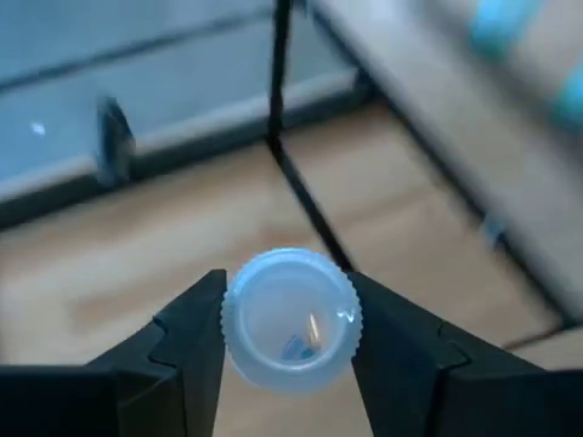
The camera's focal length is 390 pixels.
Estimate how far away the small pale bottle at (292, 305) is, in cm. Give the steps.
Actual span ≈ 3.4 cm
Edges: (292, 248), (292, 391)
Span in pixels = 391 − 248 = 143 px
Distance from the camera = focal length × actual span / span in pixels = 390 × 3.4 / 143 = 9.3 cm
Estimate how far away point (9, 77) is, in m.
0.977
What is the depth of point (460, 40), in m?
0.166
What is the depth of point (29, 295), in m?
0.266
